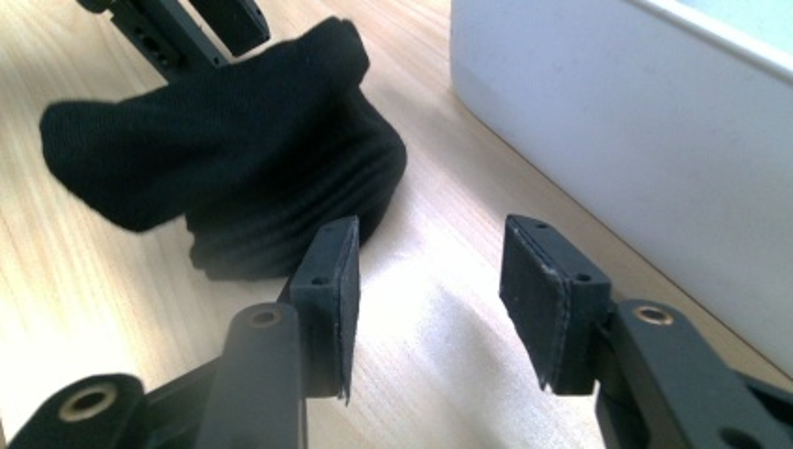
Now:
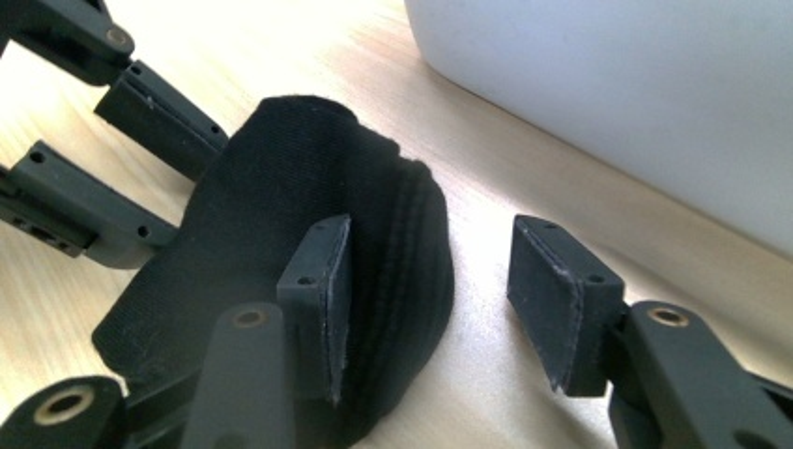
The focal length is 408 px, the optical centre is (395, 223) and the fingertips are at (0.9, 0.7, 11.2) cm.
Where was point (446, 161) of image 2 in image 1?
[458, 185]
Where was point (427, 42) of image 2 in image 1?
[462, 78]
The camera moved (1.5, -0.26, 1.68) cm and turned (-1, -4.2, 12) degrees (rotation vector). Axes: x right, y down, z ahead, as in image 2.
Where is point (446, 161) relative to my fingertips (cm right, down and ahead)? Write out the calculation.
Match in image 1: (458, 185)
Lens distortion: small
With the camera's turn undone = (458, 185) rotated by (1, 4.2, -12) degrees = (479, 162)
Disparity in x = 479 − 446 = 33 px
Pixels from centre = 479 − 395 = 84 px
Depth = (focal length × move right − pixels from centre × move ahead) / disparity = (408 × 1.5 − 84 × 1.68) / 33 = (612 − 141.12) / 33 = 470.88 / 33 = 14.3 cm
Right of the camera = (x − centre x) × depth / focal length = (446 − 395) × 14.3 / 408 = 1.8 cm
Down from the camera = (y − centre y) × depth / focal length = (161 − 223) × 14.3 / 408 = -2.2 cm
Offset = (right, down, depth) − fingertips = (1.8, -2.2, 14.3) − (0.9, 0.7, 11.2) = (0.9, -2.9, 3.1) cm
Between the fingers? no
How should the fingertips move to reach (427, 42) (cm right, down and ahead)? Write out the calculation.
Match in image 1: (462, 78)
Lens distortion: small
With the camera's turn undone = (462, 78) rotated by (1, 4.2, -12) degrees = (460, 54)
Disparity in x = 460 − 427 = 33 px
Pixels from centre = 460 − 395 = 65 px
Depth = (focal length × move right − pixels from centre × move ahead) / disparity = (408 × 1.5 − 65 × 1.68) / 33 = (612 − 109.2) / 33 = 502.8 / 33 = 15.2 cm
Right of the camera = (x − centre x) × depth / focal length = (427 − 395) × 15.2 / 408 = 1.2 cm
Down from the camera = (y − centre y) × depth / focal length = (42 − 223) × 15.2 / 408 = -6.7 cm
Offset = (right, down, depth) − fingertips = (1.2, -6.7, 15.2) − (0.9, 0.7, 11.2) = (0.3, -7.4, 4.0) cm
Between the fingers? no
